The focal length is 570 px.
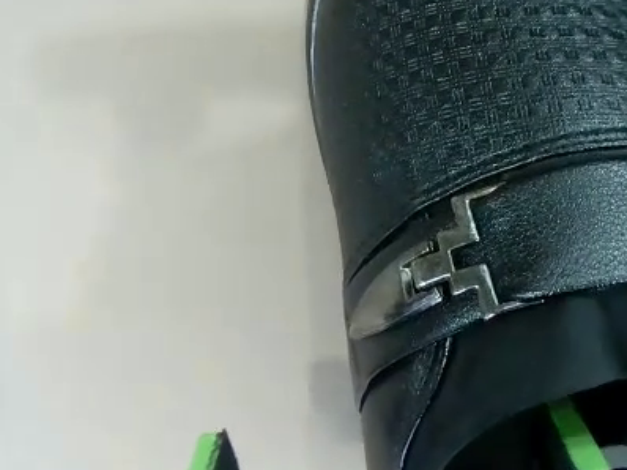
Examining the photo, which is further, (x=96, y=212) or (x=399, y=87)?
(x=96, y=212)

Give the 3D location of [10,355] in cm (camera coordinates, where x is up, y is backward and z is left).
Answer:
(-3.9, -17.1, 10.3)

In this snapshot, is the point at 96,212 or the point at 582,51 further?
the point at 96,212

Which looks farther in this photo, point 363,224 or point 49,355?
point 49,355

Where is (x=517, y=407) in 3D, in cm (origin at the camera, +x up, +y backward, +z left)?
(-2.9, -9.0, -3.5)

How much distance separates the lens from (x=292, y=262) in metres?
0.172

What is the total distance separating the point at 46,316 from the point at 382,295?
115mm

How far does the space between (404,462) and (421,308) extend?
0.031 meters

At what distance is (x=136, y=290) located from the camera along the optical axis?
16.9 centimetres

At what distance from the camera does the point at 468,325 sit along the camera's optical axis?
0.317ft

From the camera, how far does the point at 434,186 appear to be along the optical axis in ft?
0.357

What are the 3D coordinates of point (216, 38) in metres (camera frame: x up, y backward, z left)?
(0.054, -0.150, 0.027)

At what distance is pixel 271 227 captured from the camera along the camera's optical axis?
6.61 inches

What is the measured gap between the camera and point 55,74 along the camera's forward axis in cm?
14.7

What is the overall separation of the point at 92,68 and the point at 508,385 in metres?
0.133

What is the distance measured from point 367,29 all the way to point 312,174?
52 millimetres

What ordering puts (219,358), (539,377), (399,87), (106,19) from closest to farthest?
1. (539,377)
2. (399,87)
3. (106,19)
4. (219,358)

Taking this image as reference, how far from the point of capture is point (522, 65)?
0.103 m

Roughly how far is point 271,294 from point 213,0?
0.290ft

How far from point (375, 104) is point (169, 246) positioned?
0.079 metres

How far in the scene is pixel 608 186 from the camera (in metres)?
0.092

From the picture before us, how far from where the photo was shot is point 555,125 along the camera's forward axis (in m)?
0.098

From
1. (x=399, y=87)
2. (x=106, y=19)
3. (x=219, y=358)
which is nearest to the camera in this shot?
(x=399, y=87)
